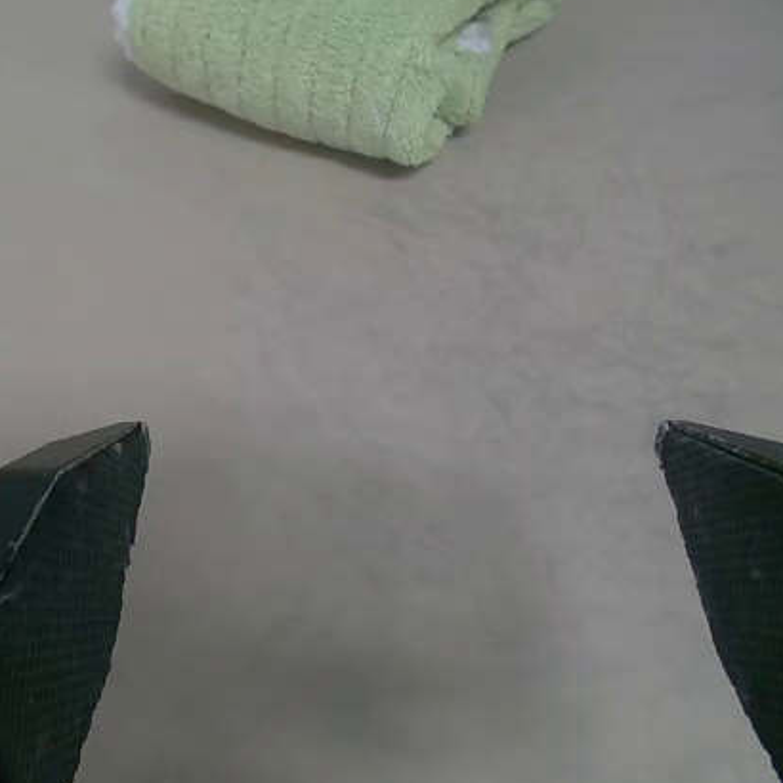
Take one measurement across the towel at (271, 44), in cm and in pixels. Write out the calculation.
True size ≈ 12.2 cm
Edge pixels: (123, 44), (508, 44)
Apparent size = 508 − 123 = 385 px
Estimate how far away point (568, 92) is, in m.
0.26
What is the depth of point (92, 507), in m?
0.08
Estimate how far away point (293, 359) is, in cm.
18.3
